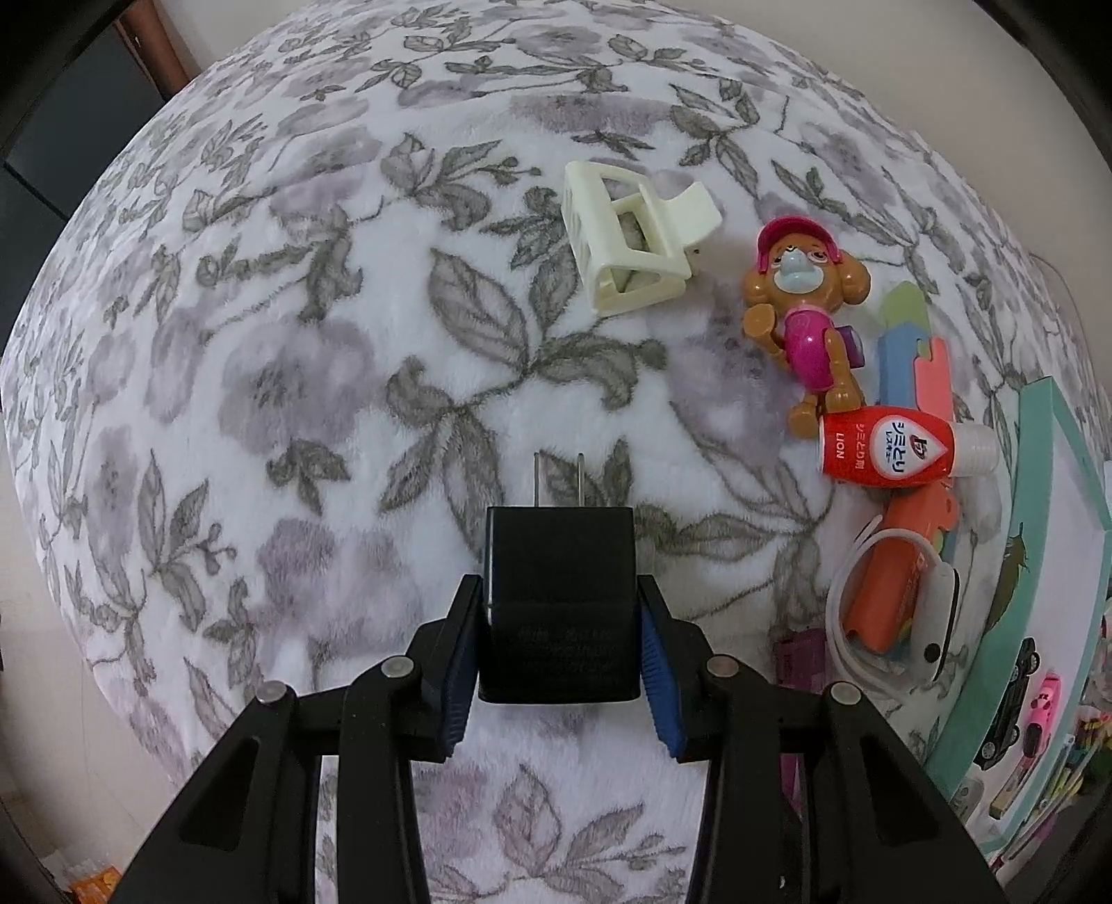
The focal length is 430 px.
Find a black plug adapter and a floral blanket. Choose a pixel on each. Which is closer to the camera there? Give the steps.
Black plug adapter: at (561, 626), depth ~ 10.0 cm
Floral blanket: at (311, 331), depth ~ 13.6 cm
Depths: 10.0 < 13.6
Answer: black plug adapter
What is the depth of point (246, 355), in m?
0.134
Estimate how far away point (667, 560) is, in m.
0.129
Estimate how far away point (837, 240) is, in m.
0.149
